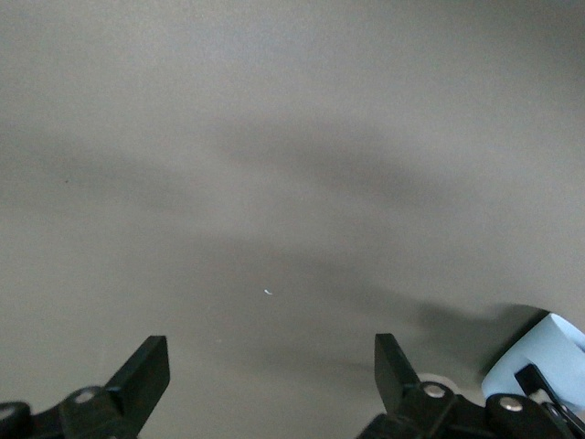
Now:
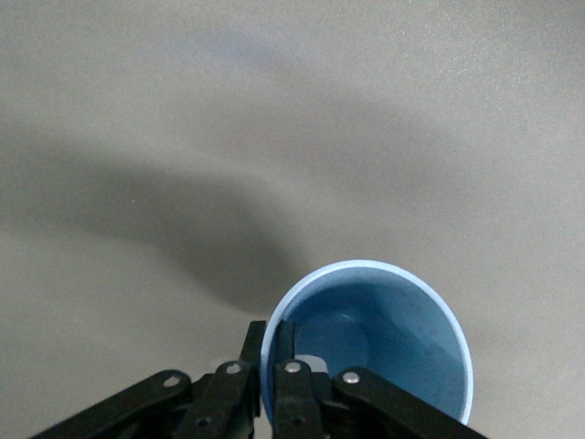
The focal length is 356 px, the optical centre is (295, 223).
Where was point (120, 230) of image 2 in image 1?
[427, 363]
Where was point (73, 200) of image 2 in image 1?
[406, 351]
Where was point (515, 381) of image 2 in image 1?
out of view
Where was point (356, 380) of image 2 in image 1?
on the gripper
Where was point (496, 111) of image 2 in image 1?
out of view
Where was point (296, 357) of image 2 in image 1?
on the gripper
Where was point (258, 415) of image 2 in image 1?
on the gripper
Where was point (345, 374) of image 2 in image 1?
on the gripper
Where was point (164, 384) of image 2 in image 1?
on the gripper
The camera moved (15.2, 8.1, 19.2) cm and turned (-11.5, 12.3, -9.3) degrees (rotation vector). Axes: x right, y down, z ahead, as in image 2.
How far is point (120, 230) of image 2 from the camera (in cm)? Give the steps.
Same point in image 1: (427, 363)
Lens distortion: small
Corrected for the turn = (427, 363) rotated by (11.5, -12.3, 9.3) degrees = (324, 293)
Shift in x = 324 - 120 = 204 px
Pixels from centre = 324 - 295 = 29 px
Depth = (focal length · move right - pixels from centre · move ahead) / shift = (356 · 15.2 - 29 · 19.2) / 204 = (5411.2 - 556.8) / 204 = 4854.4 / 204 = 23.8 cm
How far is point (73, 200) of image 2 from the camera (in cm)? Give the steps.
Same point in image 1: (406, 351)
Lens distortion: small
Corrected for the turn = (406, 351) rotated by (11.5, -12.3, 9.3) degrees = (308, 281)
Shift in x = 308 - 73 = 235 px
Pixels from centre = 308 - 295 = 13 px
Depth = (focal length · move right - pixels from centre · move ahead) / shift = (356 · 15.2 - 13 · 19.2) / 235 = (5411.2 - 249.6) / 235 = 5161.6 / 235 = 22.0 cm
